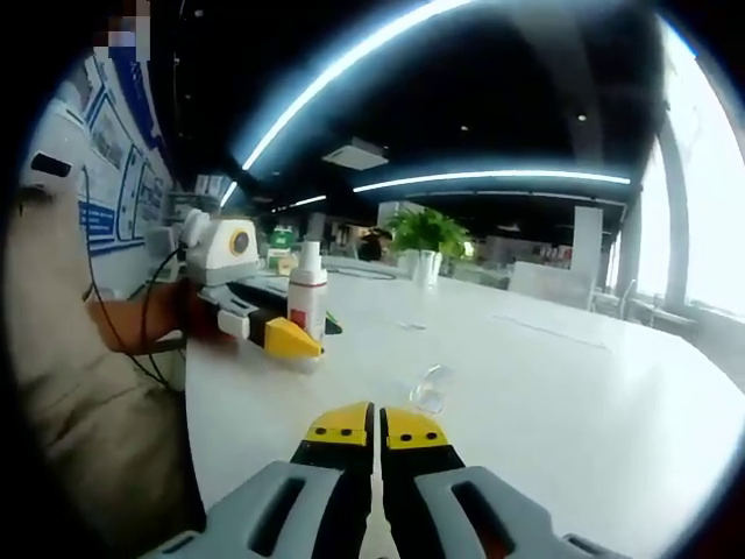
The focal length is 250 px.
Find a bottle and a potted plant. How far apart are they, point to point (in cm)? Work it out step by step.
Bottle: at (309, 278), depth ~ 19.3 cm
Potted plant: at (425, 232), depth ~ 94.1 cm
Offset across the image ~ 30.4 cm
Depth offset = 94.1 - 19.3 = 74.8 cm
Total distance = sqrt(offset across the image**2 + depth offset**2) = sqrt(30.4**2 + 74.8**2) = 80.7 cm
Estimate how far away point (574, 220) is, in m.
3.807
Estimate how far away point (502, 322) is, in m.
0.494
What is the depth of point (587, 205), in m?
3.469
